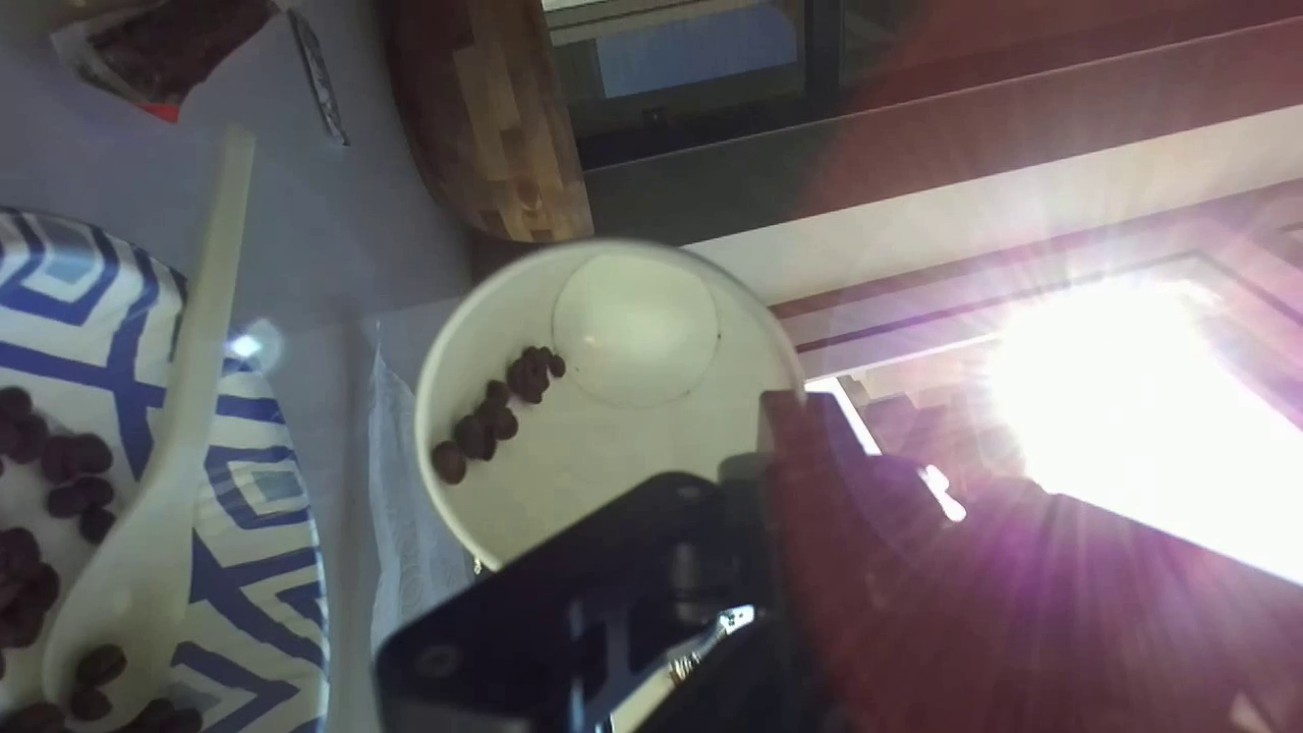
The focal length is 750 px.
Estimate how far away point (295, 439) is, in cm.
30.6
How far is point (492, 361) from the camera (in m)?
0.210
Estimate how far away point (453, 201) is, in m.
0.705
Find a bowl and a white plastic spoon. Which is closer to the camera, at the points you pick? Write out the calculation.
Bowl: pixel (672, 344), depth: about 22.7 cm
White plastic spoon: pixel (128, 597), depth: about 17.3 cm
Compare the depths: 17.3 < 22.7
Closer to the camera: white plastic spoon
